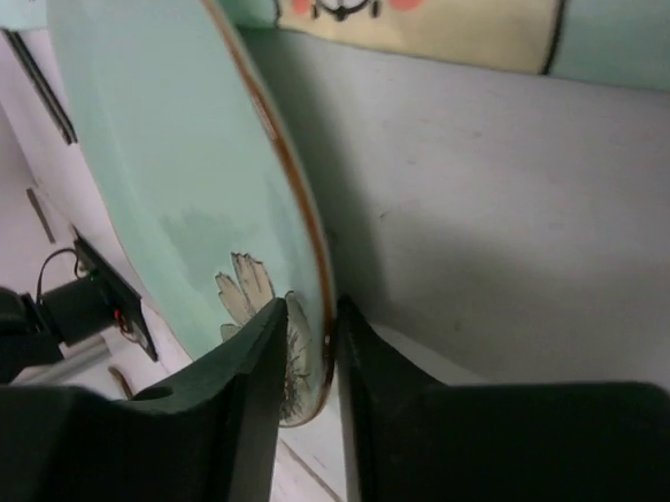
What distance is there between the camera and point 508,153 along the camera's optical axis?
85mm

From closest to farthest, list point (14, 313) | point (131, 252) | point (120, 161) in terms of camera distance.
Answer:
1. point (120, 161)
2. point (131, 252)
3. point (14, 313)

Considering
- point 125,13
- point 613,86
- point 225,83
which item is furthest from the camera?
point 125,13

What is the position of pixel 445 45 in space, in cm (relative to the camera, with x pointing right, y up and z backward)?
(2.1, 3.8, -8.4)

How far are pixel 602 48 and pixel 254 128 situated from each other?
9.7cm

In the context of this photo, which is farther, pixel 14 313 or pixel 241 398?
pixel 14 313

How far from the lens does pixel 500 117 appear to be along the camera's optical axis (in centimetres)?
8.3

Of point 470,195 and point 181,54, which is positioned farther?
point 181,54

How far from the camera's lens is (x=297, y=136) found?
12.8 cm

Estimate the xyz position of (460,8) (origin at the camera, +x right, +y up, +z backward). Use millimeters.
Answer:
(22, 43, -79)

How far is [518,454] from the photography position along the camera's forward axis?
31 mm

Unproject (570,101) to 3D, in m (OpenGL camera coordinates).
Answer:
(0.038, 0.024, -0.073)

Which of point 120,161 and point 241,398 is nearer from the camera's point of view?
point 241,398

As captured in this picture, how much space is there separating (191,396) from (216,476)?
1.4 centimetres

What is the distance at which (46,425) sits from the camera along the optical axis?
0.032 m

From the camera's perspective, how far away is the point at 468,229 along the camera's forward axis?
0.099 m

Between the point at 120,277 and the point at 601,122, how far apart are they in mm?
445

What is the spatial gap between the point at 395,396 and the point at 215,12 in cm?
9.7

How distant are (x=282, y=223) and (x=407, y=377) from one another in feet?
0.268

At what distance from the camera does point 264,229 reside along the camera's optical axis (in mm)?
162

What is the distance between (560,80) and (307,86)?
0.063 metres

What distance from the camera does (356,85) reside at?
4.10 inches

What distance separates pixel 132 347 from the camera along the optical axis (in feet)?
1.769
